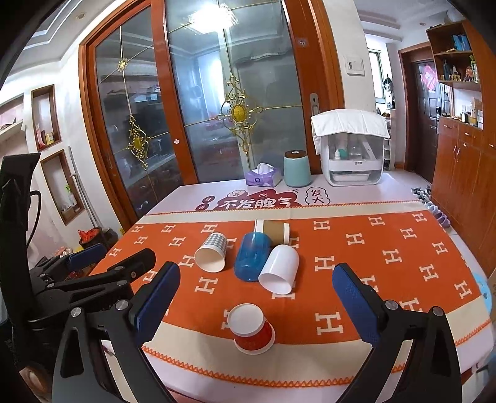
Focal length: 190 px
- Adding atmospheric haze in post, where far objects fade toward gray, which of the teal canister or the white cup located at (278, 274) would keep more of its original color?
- The white cup.
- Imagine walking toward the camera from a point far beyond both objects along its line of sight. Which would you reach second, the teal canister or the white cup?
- The white cup.
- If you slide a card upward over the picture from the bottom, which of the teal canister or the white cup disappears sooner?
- The white cup.
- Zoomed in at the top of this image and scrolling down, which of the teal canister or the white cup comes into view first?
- The teal canister.
